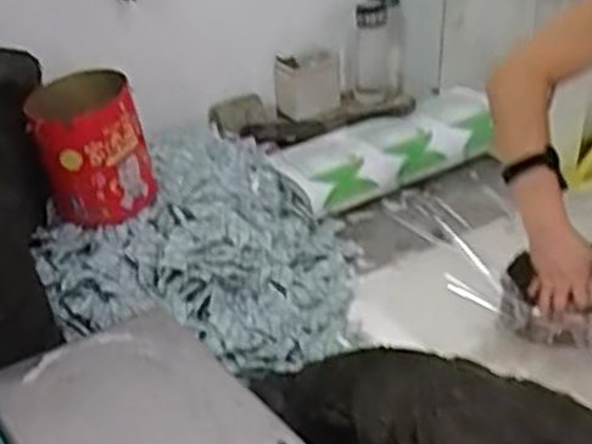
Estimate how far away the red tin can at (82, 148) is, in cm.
124.4
